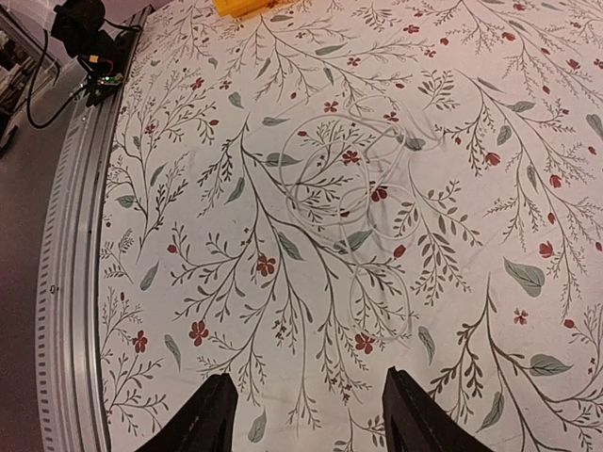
Input: the depth at pixel [184, 277]?
Output: About 9.7 inches from the camera.
Input: What is the direct line distance between pixel [401, 175] and pixel [530, 437]?
Output: About 8.0 inches.
Input: Pixel [118, 113] — depth?
Output: Roughly 15.0 inches.
Input: What depth would a depth sensor at the camera report for pixel [118, 385]?
Output: It's about 8.9 inches away.
Input: What's nearer the camera in this picture, pixel [401, 175] or pixel [530, 437]?
Output: That would be pixel [530, 437].
Input: Taking 5 inches as the threshold, is pixel [274, 201] beyond it from the camera?
Output: Yes.
Input: How far is pixel [118, 385] away from pixel [274, 201]?
Output: 8.4 inches or so.
